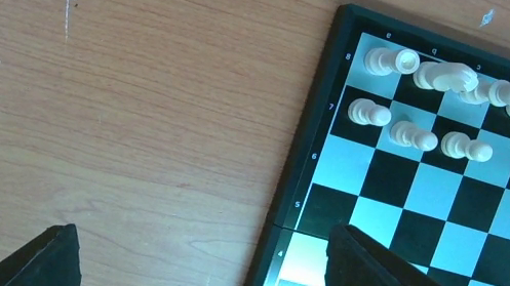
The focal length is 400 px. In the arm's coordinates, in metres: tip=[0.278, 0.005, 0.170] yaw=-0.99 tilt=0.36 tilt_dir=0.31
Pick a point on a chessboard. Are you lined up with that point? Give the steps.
Chessboard: at (455, 215)
Spot straight below the gripper: (179, 138)
Offset right in the image ≈ 0.177 m
Offset up in the image ≈ -0.051 m
Image right, in the arm's axes = (cos(yaw), sin(yaw)) = (cos(-0.99), sin(-0.99)) = (0.549, -0.836)
Image up, in the arm's axes = (-sin(yaw), cos(yaw)) = (0.836, 0.549)
Move = offset right × image right + offset up × image up = 0.177 × (0.549, -0.836) + (-0.051) × (0.836, 0.549) = (0.055, -0.176) m
Goal = tip + move = (0.278, 0.005) + (0.055, -0.176) = (0.333, -0.171) m
Distance to move = √(0.055² + (-0.176)²) = 0.184 m
Lined up (within 0.02 m)? 0.184 ≥ 0.02, so no
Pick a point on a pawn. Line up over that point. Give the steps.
Pawn: at (365, 113)
Spot straight below the gripper: (179, 138)
Offset right in the image ≈ 0.104 m
Offset up in the image ≈ 0.018 m
Image right, in the arm's axes = (cos(yaw), sin(yaw)) = (cos(-0.99), sin(-0.99)) = (0.549, -0.836)
Image up, in the arm's axes = (-sin(yaw), cos(yaw)) = (0.836, 0.549)
Move = offset right × image right + offset up × image up = 0.104 × (0.549, -0.836) + 0.018 × (0.836, 0.549) = (0.072, -0.077) m
Goal = tip + move = (0.278, 0.005) + (0.072, -0.077) = (0.350, -0.072) m
Distance to move = √(0.072² + (-0.077)²) = 0.105 m
Lined up before the move (within 0.02 m)? 0.105 ≥ 0.02, so no
